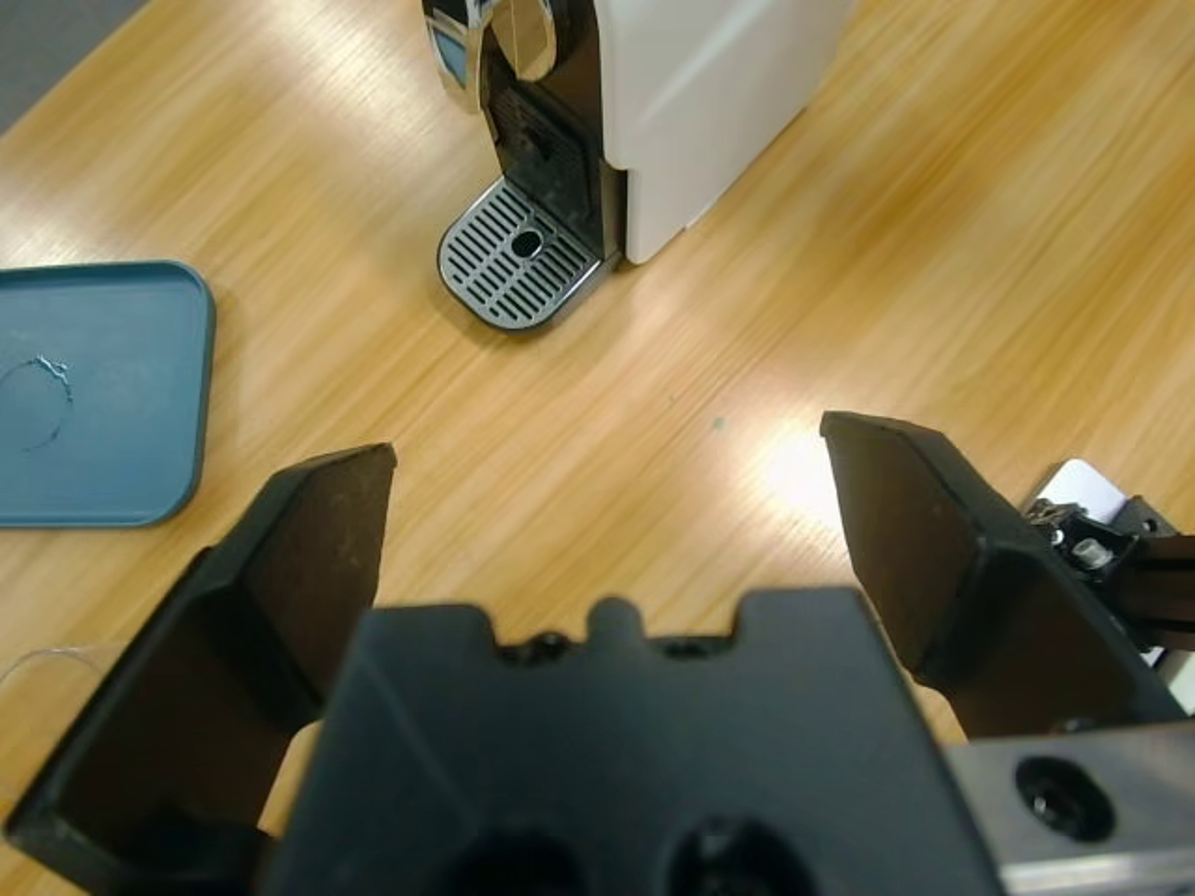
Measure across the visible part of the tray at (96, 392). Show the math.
Actual size ~ 17.2 cm
Opposite edges: (107, 264), (107, 527)
Apparent size = 527 - 264 = 263 px
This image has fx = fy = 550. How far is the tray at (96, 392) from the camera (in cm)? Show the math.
Depth = focal length * actual size / apparent size = 550 * 17.2 / 263 = 36.0 cm
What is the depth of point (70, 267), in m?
0.349
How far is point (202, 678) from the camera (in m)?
0.072
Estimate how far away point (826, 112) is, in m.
0.371
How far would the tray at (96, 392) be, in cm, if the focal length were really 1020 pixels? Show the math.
Depth = focal length * actual size / apparent size = 1020 * 17.2 / 263 = 66.7 cm
